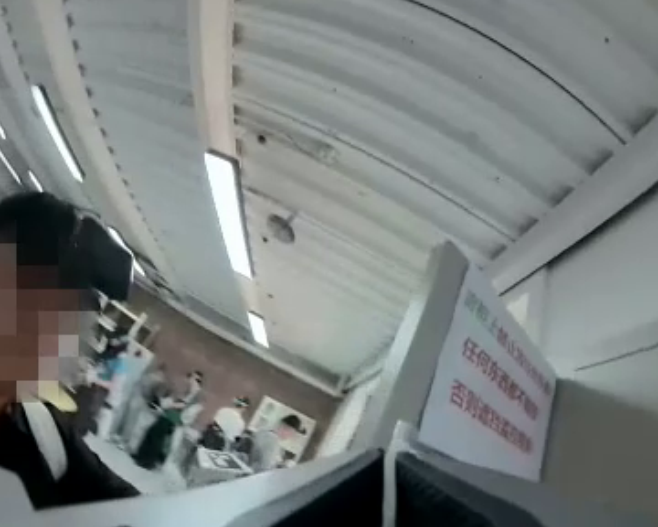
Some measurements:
Question: For this image, determine the depth of the surface at (x=370, y=299).
Answer: around 2.49 m

Question: Please tell me the depth of the surface at (x=231, y=394) as seen from the camera.
Answer: around 4.72 m

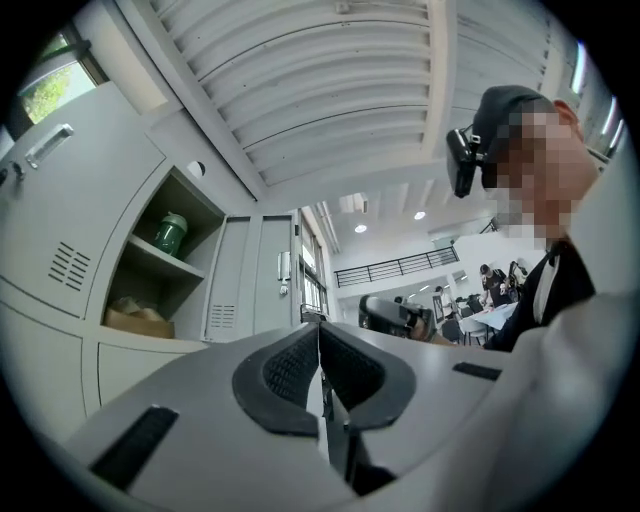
Question: For this image, determine the depth of the surface at (x=394, y=125).
Answer: around 1.09 m

Question: Please tell me the depth of the surface at (x=377, y=151) as seen from the camera.
Answer: around 1.35 m

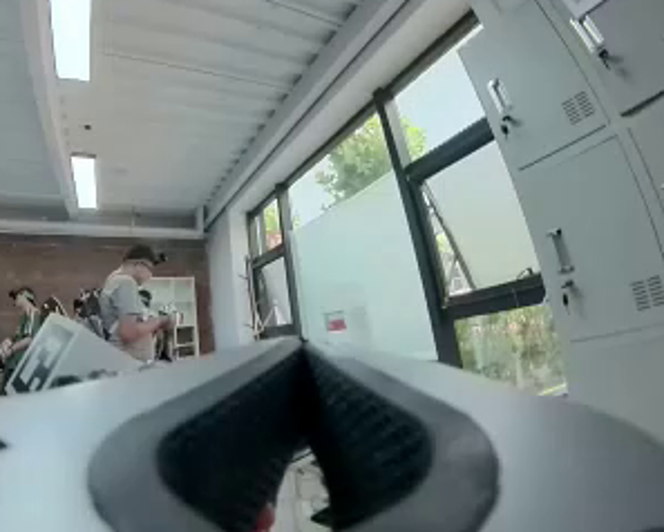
Question: For this image, determine the depth of the surface at (x=562, y=231).
Answer: around 0.75 m

Question: Please tell me the depth of the surface at (x=164, y=162) as seen from the camera.
Answer: around 3.21 m

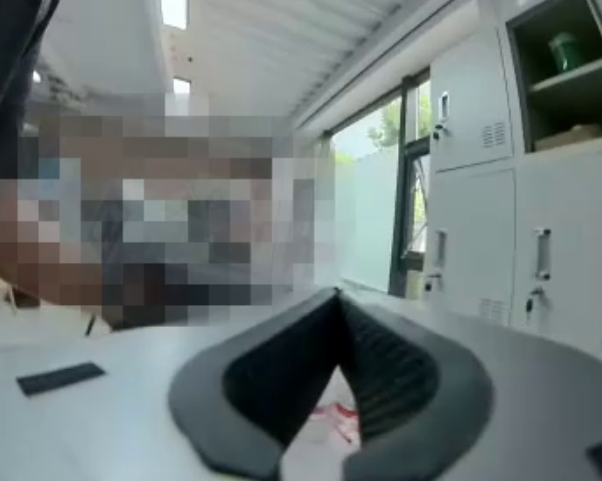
Question: For this image, determine the depth of the surface at (x=374, y=155).
Answer: around 2.41 m

Question: Please tell me the depth of the surface at (x=113, y=78) as seen from the camera.
Answer: around 3.16 m

